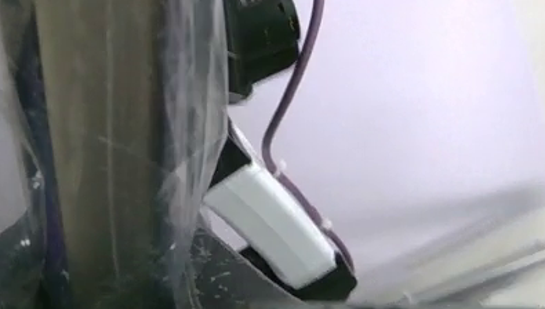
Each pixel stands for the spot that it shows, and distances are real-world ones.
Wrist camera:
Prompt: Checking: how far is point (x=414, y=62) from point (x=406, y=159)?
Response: approximately 13.6 cm

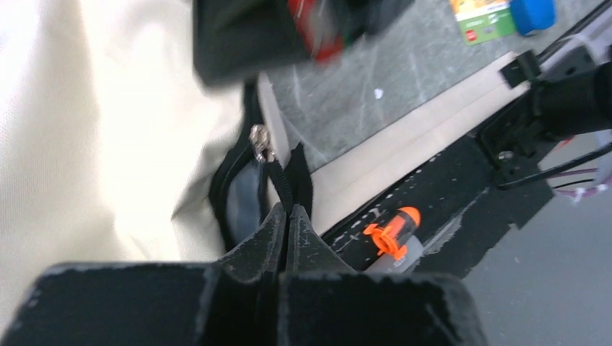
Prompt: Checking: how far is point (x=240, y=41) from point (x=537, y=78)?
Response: approximately 36.6 cm

